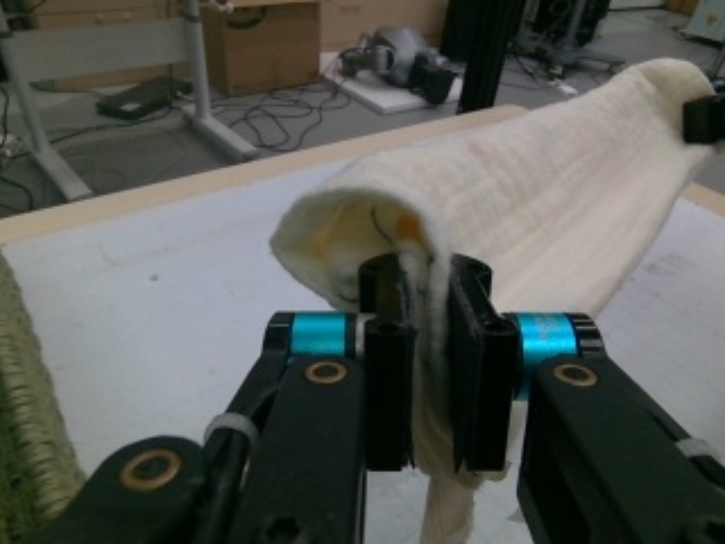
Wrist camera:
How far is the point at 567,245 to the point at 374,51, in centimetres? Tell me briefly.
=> The distance from the point at 567,245 to the point at 374,51 is 253.3 cm.
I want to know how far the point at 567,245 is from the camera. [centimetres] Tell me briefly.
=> The estimated depth of the point at 567,245 from the camera is 16.9 cm.
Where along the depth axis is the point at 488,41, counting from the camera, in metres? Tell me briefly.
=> The distance between the lens and the point at 488,41 is 1.367 m.
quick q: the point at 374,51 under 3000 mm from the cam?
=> yep
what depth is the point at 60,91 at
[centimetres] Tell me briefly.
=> Looking through the camera, the point at 60,91 is about 222.7 cm away.
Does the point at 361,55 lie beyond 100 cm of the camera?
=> yep
